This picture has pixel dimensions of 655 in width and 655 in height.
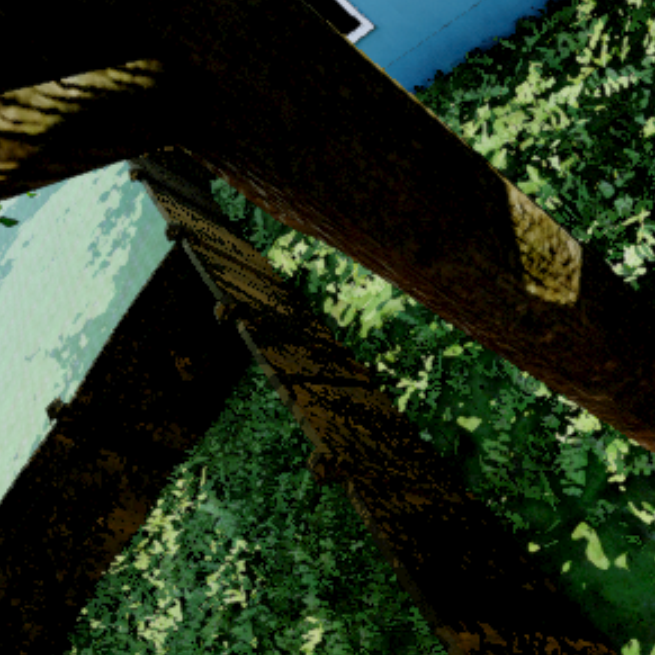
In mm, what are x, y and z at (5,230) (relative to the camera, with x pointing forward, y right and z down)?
(35223, -13510, -4263)

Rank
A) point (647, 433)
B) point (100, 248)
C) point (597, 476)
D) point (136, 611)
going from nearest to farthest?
point (647, 433), point (597, 476), point (136, 611), point (100, 248)

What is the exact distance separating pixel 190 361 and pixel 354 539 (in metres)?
4.84

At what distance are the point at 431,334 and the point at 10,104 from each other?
8.80m

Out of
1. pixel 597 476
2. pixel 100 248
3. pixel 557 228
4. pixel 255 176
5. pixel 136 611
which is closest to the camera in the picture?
pixel 255 176

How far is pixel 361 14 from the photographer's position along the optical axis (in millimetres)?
11638

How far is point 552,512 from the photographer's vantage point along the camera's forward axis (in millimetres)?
7236

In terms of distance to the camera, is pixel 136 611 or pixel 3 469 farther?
pixel 3 469

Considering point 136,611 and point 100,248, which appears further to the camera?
point 100,248

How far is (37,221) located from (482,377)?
26546 millimetres

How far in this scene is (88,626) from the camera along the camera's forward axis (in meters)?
14.0

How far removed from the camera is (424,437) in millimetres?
9152

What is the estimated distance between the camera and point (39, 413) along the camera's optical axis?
21218 millimetres

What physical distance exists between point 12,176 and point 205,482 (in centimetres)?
1210

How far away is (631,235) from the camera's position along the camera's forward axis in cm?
793

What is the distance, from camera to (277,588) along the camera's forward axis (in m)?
9.97

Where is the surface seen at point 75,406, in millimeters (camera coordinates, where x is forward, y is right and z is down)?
(12459, -3786, 1237)

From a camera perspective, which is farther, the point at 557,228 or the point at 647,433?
the point at 647,433

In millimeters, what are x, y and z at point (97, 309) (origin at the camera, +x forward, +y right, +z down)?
(21232, -5900, -498)

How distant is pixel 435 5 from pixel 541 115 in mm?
2646

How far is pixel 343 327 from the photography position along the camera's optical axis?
11668 mm

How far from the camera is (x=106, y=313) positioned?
2052cm

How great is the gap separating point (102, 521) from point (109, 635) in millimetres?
1886
